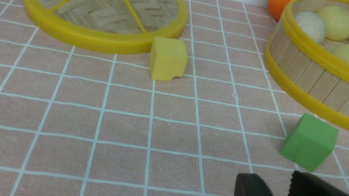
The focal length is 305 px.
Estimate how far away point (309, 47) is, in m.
0.35
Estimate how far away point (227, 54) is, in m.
0.43
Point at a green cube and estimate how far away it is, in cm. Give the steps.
Location: (309, 142)
Edges: (297, 164), (322, 120)
Size in the image = sqrt((322 - 297)**2 + (164 - 120)**2) = 51 px
True size ~ 5.0 cm
Depth = focal length * true size / size in the image = 305 * 5.0 / 51 = 29.9 cm
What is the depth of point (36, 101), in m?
0.30
